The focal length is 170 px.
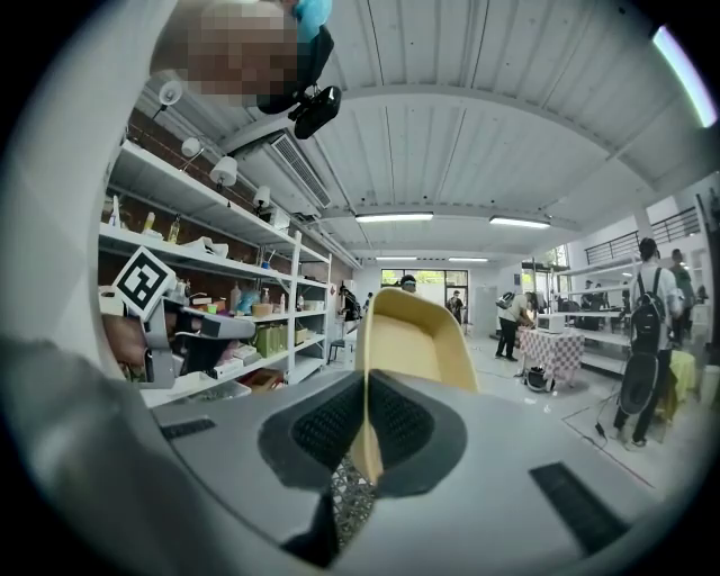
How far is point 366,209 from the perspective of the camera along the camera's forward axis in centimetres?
293.2

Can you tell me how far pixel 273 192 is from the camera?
198.1cm

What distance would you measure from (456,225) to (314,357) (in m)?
3.88

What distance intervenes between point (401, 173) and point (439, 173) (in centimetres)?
52.5

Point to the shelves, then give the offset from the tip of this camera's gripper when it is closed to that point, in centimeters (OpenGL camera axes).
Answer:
[214,261], offset (-101.7, 21.8, -82.0)

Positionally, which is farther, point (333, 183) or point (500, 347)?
point (500, 347)

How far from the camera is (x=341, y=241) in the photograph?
4.91 metres

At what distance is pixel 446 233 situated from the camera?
148.45 inches

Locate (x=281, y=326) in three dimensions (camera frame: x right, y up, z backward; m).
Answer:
(-0.896, -0.445, -1.700)

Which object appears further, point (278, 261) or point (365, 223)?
point (365, 223)

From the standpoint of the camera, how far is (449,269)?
531.7cm

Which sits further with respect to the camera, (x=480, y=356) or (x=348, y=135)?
(x=480, y=356)

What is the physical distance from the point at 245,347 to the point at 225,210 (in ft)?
3.88

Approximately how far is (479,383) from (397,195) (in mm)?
3224

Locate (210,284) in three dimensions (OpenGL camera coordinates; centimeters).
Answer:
(-157.6, 1.7, -138.8)

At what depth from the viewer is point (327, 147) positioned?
5.451 feet

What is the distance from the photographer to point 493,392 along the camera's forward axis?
173.9 centimetres

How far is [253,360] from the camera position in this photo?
1281mm
